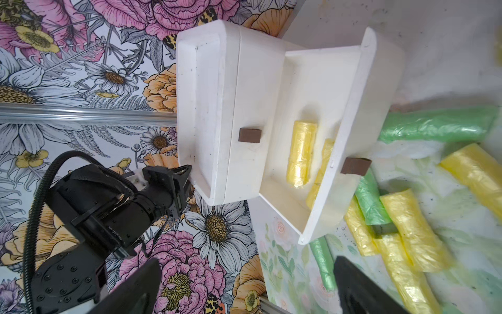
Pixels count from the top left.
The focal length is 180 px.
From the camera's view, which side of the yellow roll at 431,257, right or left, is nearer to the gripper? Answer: Left
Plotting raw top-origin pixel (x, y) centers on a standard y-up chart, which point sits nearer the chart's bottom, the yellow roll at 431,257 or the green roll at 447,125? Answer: The green roll
